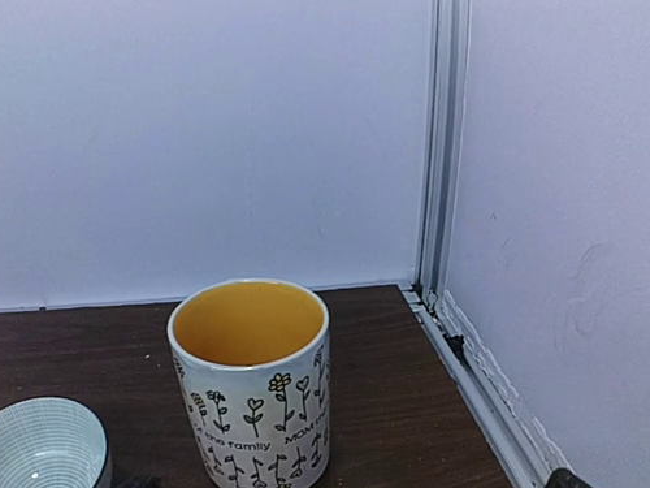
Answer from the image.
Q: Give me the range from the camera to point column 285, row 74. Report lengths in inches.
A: roughly 16.9 inches
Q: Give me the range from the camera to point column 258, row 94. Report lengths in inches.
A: roughly 17.0 inches
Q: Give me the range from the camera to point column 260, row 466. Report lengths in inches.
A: roughly 8.8 inches
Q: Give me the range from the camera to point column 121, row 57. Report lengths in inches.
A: roughly 15.5 inches
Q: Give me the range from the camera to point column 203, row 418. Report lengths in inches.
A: roughly 8.5 inches
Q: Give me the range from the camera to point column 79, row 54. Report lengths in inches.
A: roughly 15.1 inches
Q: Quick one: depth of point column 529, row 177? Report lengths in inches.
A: roughly 13.3 inches
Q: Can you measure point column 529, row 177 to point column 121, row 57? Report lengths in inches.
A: roughly 16.0 inches
